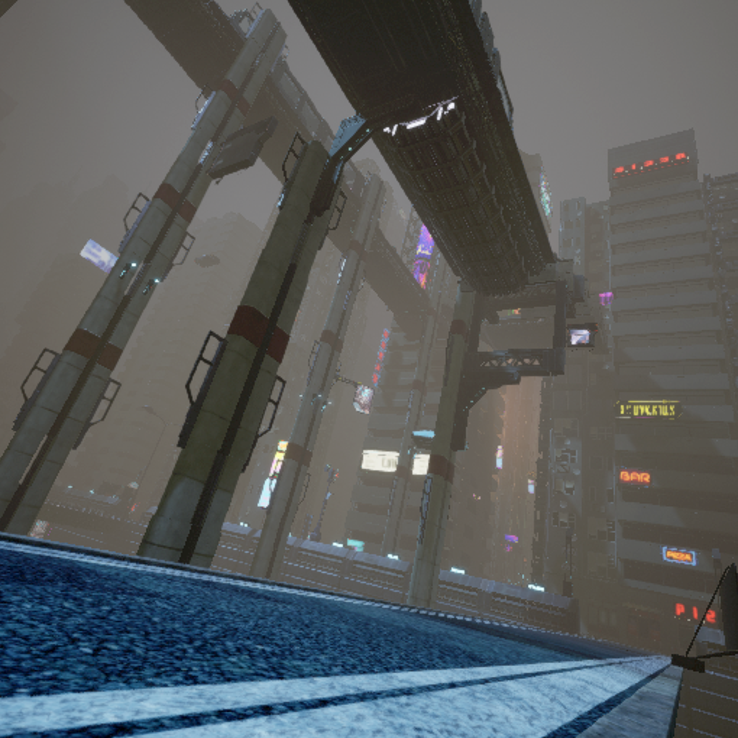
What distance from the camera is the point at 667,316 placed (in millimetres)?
45604

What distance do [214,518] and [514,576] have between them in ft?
256

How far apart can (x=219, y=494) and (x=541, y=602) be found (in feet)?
90.3

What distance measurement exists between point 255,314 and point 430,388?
151ft

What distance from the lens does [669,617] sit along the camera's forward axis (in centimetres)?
3844

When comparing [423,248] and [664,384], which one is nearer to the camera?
[664,384]

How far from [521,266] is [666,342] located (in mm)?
29209

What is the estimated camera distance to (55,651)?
56.2 inches

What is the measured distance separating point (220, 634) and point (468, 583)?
37255 mm

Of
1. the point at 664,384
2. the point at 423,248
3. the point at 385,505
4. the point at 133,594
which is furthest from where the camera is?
the point at 423,248

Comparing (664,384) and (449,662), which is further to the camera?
(664,384)

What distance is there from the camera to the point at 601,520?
43662 millimetres

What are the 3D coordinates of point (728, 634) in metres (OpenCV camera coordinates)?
(12.33, 9.00, 16.50)

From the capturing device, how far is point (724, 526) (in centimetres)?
3657

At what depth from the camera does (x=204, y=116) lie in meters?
26.2

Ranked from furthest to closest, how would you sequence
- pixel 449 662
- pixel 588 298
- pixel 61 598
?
1. pixel 588 298
2. pixel 449 662
3. pixel 61 598

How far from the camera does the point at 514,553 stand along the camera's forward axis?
81200 millimetres

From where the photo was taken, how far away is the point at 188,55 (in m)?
30.8

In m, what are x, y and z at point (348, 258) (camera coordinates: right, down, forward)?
(-1.76, -9.49, 38.44)

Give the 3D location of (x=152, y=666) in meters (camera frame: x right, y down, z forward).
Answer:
(-0.67, 0.91, 1.52)

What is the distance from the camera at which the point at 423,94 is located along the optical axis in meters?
17.3

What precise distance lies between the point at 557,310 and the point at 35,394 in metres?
27.2

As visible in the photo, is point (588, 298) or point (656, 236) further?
point (656, 236)
